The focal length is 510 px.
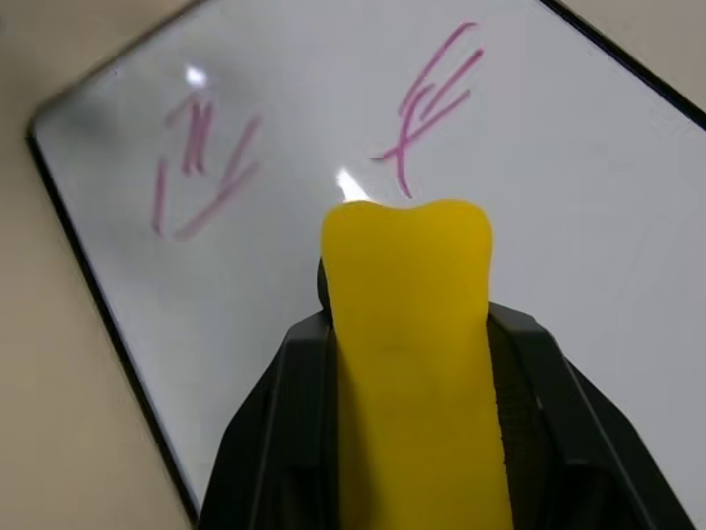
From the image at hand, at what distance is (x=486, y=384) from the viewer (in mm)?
84

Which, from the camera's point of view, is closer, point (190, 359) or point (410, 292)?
point (410, 292)

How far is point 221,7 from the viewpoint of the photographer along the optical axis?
0.723ft

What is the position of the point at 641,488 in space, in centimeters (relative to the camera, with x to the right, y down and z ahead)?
(3.4, 2.7, 5.8)

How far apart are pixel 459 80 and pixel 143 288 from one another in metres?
0.139

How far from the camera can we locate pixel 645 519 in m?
0.055

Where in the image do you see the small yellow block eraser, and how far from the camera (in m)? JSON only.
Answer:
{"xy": [409, 382], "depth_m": 0.083}

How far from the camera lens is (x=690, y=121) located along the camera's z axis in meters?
0.167

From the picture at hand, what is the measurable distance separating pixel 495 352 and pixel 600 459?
27mm

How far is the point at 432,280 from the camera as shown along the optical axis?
0.296 feet

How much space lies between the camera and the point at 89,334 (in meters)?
0.178

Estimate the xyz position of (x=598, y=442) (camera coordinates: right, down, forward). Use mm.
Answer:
(31, 23, 62)

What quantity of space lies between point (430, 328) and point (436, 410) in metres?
0.014

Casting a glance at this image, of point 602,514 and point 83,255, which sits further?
point 83,255

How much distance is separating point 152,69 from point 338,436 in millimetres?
194

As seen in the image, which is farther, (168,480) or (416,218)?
(168,480)

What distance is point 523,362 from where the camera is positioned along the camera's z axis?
7.5 cm

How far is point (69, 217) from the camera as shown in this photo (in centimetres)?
19.8
